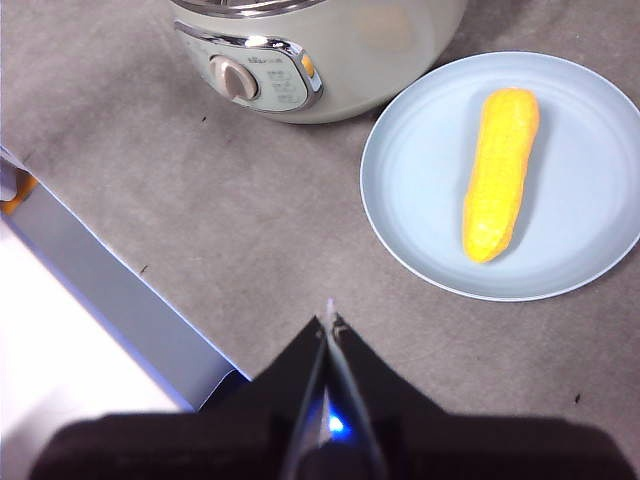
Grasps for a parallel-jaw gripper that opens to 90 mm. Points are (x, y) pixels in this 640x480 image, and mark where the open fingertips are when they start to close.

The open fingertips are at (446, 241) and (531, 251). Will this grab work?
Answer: No

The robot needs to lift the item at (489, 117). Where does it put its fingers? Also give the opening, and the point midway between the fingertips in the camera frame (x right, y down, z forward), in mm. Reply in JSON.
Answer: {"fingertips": [[457, 177], [540, 186]], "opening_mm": 58, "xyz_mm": [125, -42, 334]}

